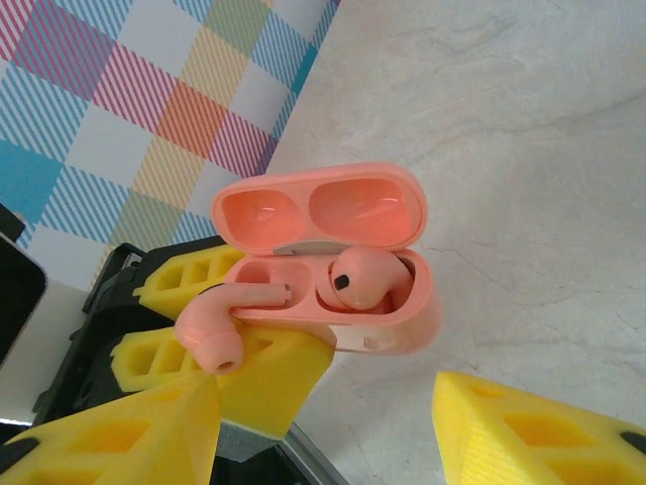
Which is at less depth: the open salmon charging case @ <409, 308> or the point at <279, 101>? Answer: The open salmon charging case @ <409, 308>
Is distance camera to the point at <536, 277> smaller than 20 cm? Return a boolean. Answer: False
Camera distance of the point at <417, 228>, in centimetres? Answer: 9.1 cm
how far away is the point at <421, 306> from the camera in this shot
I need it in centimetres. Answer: 8.8 cm
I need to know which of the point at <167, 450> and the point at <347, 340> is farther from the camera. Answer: The point at <347, 340>
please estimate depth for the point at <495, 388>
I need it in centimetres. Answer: 7.9 cm
